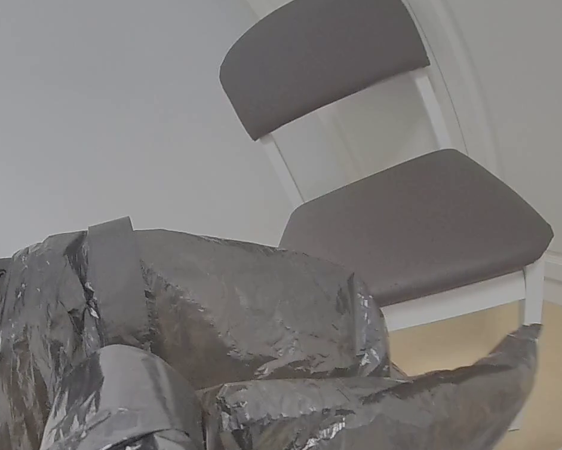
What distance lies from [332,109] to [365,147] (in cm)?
12.1

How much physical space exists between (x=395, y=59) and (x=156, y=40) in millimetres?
713

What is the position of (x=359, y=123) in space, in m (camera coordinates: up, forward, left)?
(0.244, 0.766, -0.191)

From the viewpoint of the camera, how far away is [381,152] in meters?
0.78

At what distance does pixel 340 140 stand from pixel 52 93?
2.549 ft

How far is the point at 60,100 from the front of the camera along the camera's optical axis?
0.71m

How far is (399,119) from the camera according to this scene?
27.64 inches

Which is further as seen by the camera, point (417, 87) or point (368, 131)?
point (368, 131)

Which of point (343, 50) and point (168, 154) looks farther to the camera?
point (168, 154)

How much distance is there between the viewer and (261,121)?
2.368 feet

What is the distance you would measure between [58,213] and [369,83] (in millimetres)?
810

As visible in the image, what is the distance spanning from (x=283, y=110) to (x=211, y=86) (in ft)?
1.11

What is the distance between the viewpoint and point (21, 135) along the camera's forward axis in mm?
648

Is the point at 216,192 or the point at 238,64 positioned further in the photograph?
the point at 216,192

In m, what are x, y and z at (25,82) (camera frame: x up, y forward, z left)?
(0.434, 0.644, 0.641)

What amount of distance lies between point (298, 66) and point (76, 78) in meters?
0.62

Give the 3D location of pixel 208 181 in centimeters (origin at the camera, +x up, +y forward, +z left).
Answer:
(13.1, 91.7, 20.8)

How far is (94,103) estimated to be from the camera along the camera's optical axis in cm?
77.4

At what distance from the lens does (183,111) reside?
892 millimetres

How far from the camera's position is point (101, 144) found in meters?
0.77

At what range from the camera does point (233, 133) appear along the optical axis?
0.98 m
